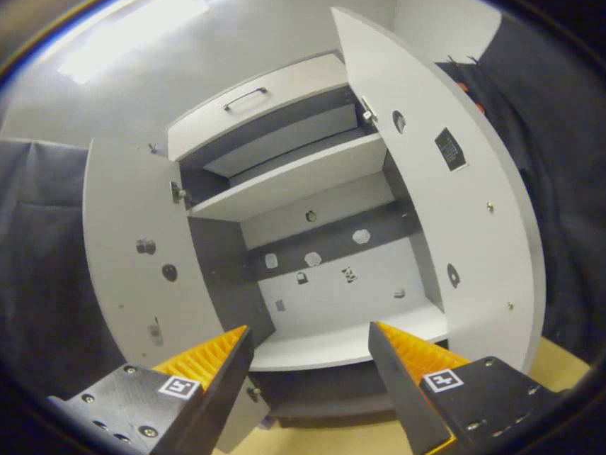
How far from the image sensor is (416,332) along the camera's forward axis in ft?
1.359

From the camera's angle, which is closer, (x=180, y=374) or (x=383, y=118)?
(x=180, y=374)

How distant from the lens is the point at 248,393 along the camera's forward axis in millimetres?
375

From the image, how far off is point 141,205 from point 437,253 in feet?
1.729

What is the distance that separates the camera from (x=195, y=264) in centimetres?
43.2

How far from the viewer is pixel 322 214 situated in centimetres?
68.7

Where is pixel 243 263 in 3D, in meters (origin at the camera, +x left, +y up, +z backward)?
(0.177, -0.119, -0.644)

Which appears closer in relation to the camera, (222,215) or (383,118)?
(383,118)

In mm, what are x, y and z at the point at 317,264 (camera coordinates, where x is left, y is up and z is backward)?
(-45, -130, -686)

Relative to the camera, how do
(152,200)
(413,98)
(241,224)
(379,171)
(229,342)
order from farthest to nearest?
(241,224) > (379,171) > (152,200) > (413,98) > (229,342)

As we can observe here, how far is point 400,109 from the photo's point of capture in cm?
23.3

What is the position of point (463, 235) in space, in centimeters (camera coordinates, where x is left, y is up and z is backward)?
(-18.2, -0.9, -21.2)

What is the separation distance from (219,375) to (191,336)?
1.069ft

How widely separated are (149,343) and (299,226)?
0.550 metres

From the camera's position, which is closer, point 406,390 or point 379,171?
point 406,390

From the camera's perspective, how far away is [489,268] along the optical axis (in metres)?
0.165

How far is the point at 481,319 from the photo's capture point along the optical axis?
0.635ft

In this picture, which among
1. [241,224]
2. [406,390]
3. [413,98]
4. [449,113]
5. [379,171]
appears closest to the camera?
[406,390]

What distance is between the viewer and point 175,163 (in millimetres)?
474

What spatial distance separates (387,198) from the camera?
2.110ft

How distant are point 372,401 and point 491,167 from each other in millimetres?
674

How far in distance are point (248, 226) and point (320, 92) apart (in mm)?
507

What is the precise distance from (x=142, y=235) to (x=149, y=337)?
19.2cm
